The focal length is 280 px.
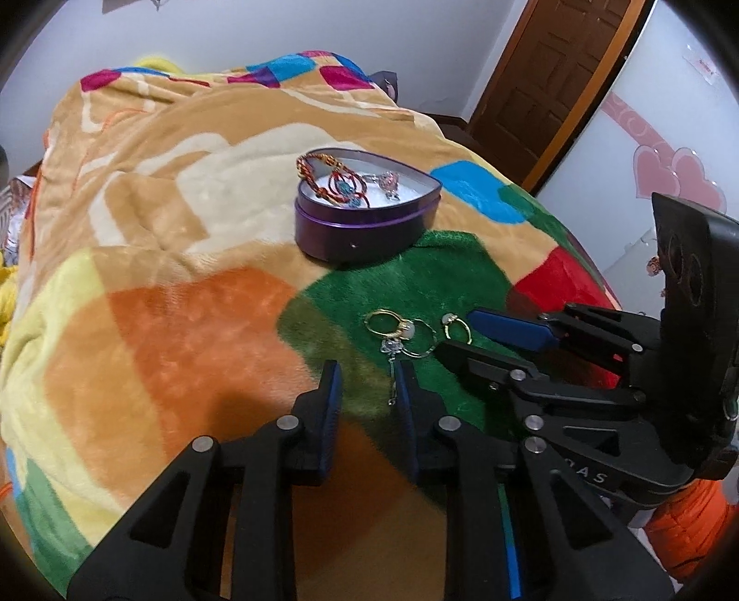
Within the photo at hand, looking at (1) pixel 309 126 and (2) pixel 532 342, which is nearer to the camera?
(2) pixel 532 342

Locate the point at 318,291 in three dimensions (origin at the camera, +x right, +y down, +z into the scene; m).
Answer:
(-0.028, -0.004, 0.153)

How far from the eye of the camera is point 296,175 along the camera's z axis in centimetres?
21.4

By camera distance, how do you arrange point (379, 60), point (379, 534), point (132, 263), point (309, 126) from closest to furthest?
point (379, 534), point (132, 263), point (309, 126), point (379, 60)

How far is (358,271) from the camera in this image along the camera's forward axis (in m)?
0.168

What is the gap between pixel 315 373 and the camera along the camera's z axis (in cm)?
11.5

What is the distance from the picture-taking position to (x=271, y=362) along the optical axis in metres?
0.105

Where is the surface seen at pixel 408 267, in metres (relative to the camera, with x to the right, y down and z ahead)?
(0.024, -0.019, 0.175)

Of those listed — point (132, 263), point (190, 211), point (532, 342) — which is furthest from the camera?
point (190, 211)

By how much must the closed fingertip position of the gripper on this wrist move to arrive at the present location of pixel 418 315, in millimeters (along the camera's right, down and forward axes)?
(27, -25, 26)

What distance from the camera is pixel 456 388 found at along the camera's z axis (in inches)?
5.25

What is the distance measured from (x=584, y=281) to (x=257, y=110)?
364mm

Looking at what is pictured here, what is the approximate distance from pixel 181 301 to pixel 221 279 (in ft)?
0.087

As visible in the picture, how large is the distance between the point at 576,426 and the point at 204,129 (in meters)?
0.339

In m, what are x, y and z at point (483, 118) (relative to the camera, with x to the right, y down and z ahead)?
(0.844, -1.340, 1.690)

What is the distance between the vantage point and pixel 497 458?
61 mm

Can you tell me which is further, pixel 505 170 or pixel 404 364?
pixel 505 170

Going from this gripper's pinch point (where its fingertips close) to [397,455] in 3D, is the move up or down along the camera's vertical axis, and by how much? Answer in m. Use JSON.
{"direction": "down", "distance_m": 0.030}

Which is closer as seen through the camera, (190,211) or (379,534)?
(379,534)

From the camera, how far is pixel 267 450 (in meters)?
0.065

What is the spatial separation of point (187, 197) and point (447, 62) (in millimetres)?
1967

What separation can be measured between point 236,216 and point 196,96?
0.688 feet

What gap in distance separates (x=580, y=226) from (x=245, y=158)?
1218 mm

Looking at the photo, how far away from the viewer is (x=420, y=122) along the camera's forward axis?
0.476 m

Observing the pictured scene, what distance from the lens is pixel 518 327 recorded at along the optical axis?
0.146m

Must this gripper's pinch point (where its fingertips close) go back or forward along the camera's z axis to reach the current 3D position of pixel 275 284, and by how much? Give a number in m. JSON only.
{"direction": "forward", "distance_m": 0.019}

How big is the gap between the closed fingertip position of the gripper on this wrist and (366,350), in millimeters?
12
